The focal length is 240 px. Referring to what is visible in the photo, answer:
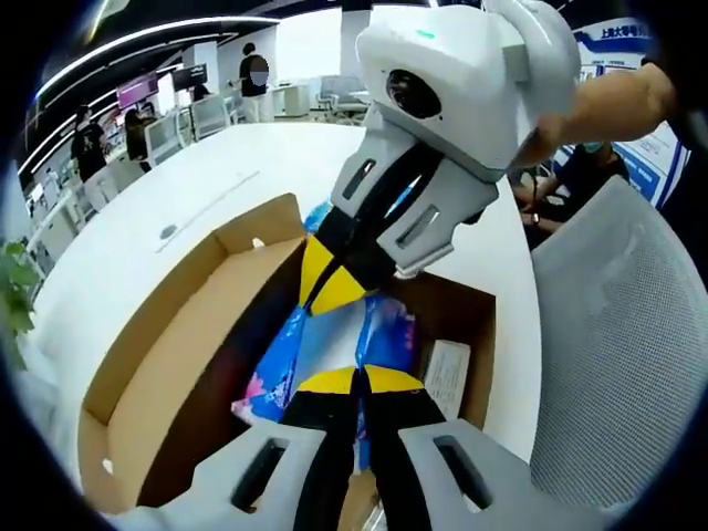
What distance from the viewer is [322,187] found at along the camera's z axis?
0.41 meters

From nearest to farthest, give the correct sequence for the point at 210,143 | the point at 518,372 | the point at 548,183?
the point at 518,372 < the point at 210,143 < the point at 548,183

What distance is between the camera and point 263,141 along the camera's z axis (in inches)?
25.00

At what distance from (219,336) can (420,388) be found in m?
0.12

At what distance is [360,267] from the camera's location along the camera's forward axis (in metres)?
0.12

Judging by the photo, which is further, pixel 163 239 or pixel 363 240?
pixel 163 239

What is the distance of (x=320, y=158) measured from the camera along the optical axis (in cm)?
50.6

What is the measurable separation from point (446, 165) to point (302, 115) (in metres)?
5.01

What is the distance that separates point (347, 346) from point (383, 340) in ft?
0.07

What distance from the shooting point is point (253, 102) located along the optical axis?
2.60 metres

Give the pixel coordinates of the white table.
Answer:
(133, 221)

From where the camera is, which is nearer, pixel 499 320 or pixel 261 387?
pixel 261 387

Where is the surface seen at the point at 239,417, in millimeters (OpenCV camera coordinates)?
(-88, 110, 123)

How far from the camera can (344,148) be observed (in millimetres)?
560

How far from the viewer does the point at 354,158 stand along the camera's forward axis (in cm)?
12.6

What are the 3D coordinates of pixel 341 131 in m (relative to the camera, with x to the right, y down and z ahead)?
(-0.069, -0.439, 0.688)

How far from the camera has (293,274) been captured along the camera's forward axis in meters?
0.17

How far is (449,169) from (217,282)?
0.23 m

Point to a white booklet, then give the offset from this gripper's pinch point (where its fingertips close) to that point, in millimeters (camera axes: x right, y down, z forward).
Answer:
(448, 376), offset (59, 24, 8)
